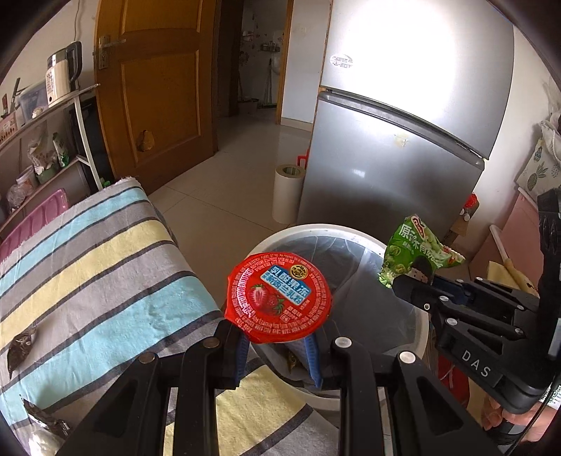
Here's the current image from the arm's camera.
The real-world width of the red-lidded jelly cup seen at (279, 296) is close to 4.4 cm.
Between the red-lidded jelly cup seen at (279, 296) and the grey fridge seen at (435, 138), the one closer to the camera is the red-lidded jelly cup.
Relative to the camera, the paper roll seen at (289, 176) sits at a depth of 82.3 cm.
